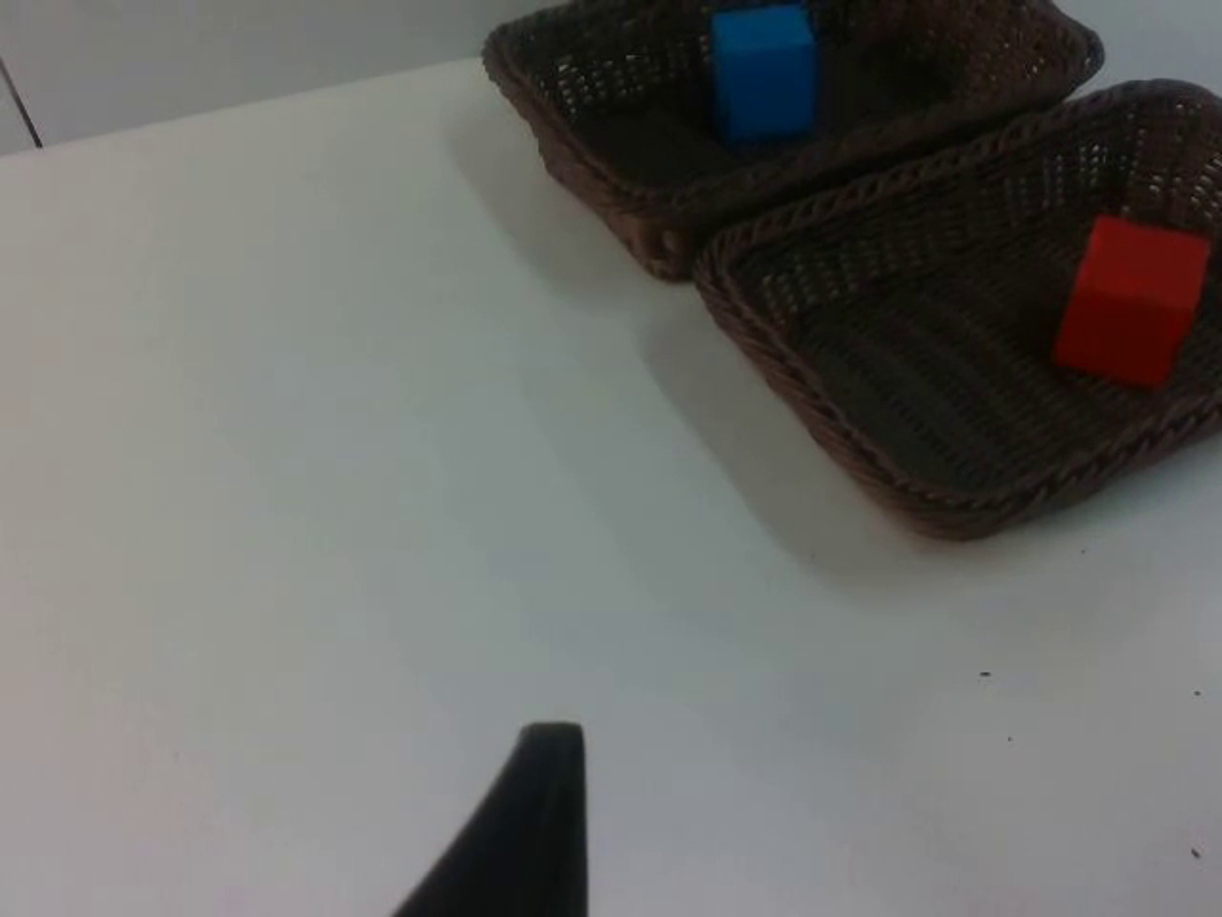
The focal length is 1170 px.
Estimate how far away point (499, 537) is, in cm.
50.1
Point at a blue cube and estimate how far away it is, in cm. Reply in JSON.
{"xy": [764, 71], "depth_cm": 62.0}
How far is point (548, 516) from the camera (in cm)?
50.8
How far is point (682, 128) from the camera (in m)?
0.663
